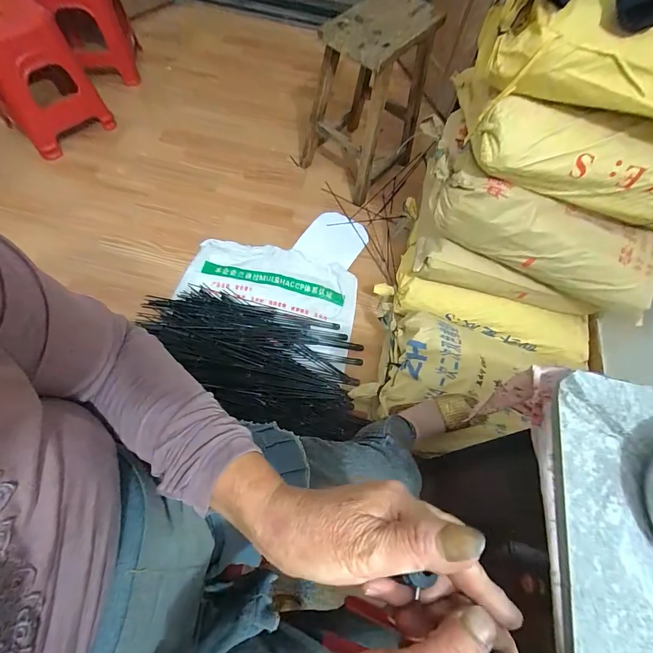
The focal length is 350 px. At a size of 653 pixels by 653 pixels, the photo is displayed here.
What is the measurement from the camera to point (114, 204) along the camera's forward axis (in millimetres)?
1474

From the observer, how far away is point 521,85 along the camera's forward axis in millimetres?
742

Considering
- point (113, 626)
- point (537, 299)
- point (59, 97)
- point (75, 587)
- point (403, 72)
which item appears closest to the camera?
point (75, 587)

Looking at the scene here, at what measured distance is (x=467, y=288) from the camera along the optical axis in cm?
114.3

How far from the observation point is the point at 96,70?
1.863 meters

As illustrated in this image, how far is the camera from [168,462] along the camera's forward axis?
236 millimetres

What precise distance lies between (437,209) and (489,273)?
0.238 metres

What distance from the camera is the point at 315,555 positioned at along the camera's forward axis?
178 mm

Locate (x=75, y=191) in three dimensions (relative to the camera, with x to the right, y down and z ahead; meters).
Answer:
(-1.062, -0.565, 1.492)

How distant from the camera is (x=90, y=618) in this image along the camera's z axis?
0.200m

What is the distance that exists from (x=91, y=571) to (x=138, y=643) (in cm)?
8.8

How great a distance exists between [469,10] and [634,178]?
1.202 metres

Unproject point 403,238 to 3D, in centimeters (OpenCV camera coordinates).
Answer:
(30.3, -34.8, 144.4)

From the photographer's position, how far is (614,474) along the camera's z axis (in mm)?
304

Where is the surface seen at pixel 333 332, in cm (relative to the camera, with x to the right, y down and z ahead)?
(2.4, 2.5, 121.9)

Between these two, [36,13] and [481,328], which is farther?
[36,13]

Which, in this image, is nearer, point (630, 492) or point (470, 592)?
point (470, 592)

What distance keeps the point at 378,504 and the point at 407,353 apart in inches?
32.33

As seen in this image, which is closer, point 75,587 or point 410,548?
point 410,548

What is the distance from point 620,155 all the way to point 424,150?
105.1cm

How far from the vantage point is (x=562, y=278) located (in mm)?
985

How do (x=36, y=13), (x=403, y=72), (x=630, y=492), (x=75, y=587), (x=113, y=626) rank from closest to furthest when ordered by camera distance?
1. (x=75, y=587)
2. (x=113, y=626)
3. (x=630, y=492)
4. (x=36, y=13)
5. (x=403, y=72)

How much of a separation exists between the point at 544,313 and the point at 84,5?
8.072 ft
